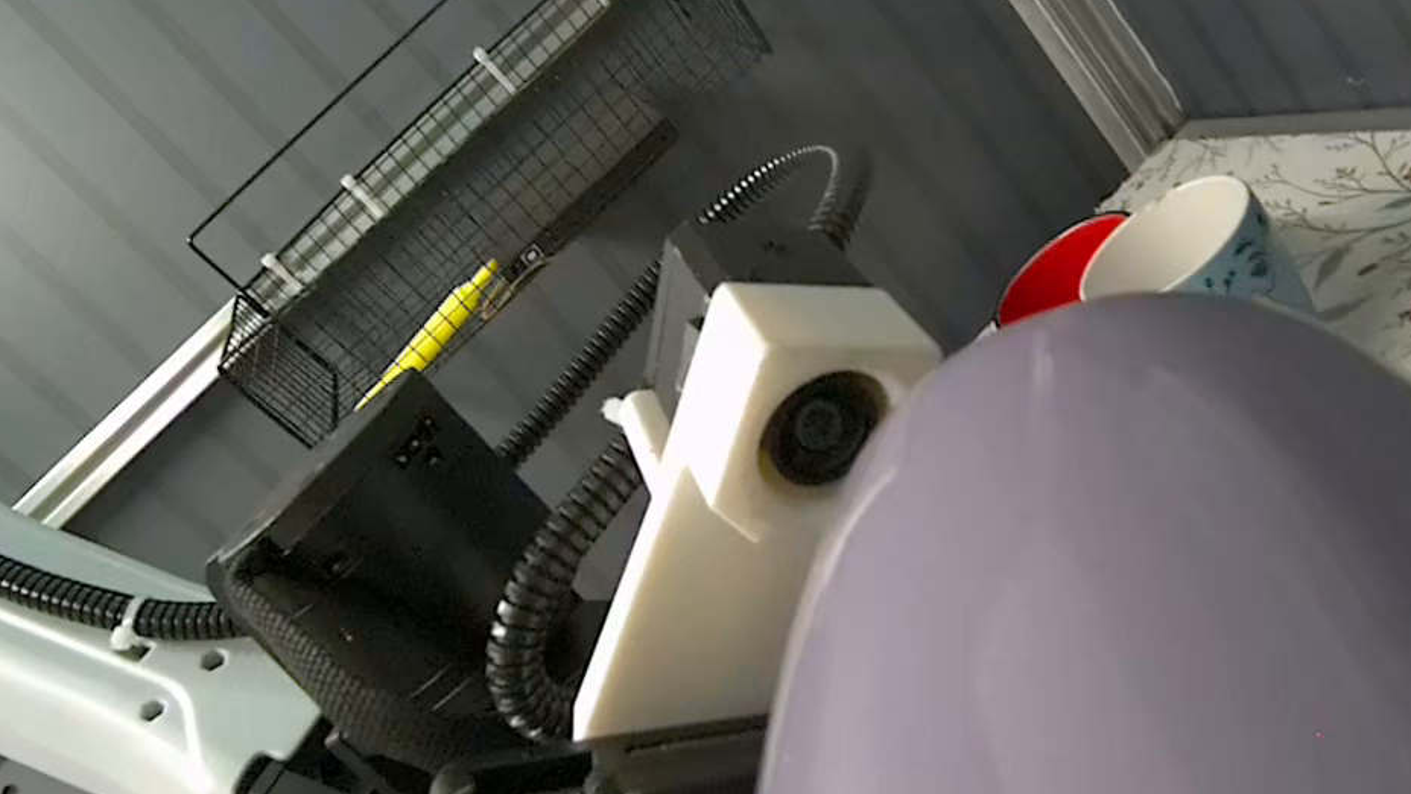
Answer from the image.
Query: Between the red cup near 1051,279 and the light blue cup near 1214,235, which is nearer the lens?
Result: light blue cup
